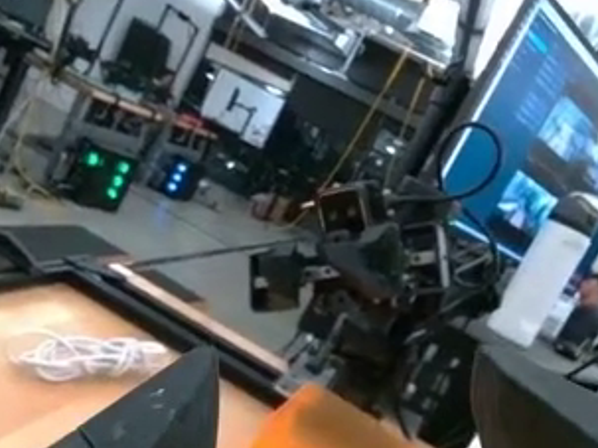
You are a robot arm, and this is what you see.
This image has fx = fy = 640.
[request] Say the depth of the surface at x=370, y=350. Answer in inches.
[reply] Approx. 27.1in
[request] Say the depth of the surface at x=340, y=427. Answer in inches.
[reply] Approx. 21.8in
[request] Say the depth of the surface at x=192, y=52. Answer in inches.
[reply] Approx. 229.8in
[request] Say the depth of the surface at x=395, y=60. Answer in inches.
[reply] Approx. 232.5in
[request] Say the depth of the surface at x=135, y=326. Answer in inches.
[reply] Approx. 28.8in
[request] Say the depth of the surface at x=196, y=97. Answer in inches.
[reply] Approx. 232.0in
